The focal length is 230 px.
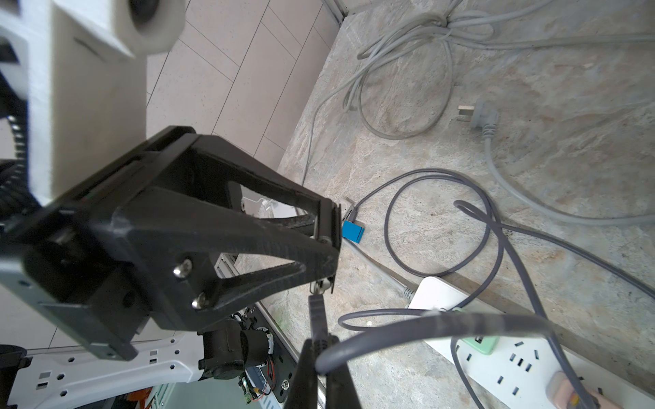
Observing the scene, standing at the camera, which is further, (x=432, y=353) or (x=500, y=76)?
(x=500, y=76)

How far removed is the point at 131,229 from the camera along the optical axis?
0.074 meters

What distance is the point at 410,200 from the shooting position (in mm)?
374

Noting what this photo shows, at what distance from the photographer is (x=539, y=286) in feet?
0.828

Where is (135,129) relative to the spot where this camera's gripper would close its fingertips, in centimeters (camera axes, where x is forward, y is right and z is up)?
(0.7, -8.2, 8.7)

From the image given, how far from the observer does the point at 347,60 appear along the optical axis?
0.568 metres

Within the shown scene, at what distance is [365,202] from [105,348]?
15.27 inches

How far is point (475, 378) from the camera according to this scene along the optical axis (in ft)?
0.817

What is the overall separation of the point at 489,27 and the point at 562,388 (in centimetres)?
45.5

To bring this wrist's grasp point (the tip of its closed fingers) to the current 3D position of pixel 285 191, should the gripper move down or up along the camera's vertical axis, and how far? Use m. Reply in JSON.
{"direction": "up", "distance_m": 0.063}

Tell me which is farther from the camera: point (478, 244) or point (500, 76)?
point (500, 76)

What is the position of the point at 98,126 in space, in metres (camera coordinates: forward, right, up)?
(0.084, -0.080, 0.031)

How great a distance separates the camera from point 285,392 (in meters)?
0.425

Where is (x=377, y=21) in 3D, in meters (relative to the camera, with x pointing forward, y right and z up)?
(0.533, 0.140, 0.425)

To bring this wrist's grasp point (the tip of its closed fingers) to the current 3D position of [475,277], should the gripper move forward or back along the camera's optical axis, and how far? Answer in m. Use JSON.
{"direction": "forward", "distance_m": 0.197}

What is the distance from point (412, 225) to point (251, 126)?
0.485 metres

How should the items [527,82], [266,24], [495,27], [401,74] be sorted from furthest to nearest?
1. [266,24]
2. [401,74]
3. [495,27]
4. [527,82]

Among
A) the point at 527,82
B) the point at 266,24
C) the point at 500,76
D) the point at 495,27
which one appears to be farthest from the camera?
the point at 266,24

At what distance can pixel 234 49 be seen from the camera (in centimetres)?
53.8

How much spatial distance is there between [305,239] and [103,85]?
9.0 centimetres

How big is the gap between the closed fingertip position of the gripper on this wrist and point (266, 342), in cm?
42.9

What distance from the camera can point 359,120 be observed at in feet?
1.615

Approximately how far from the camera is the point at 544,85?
29.7 centimetres

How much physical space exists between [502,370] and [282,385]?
0.354 m

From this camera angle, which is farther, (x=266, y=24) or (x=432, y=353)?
(x=266, y=24)

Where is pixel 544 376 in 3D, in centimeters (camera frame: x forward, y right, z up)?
(21.5, 21.5, -14.0)

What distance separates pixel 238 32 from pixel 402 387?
71.8cm
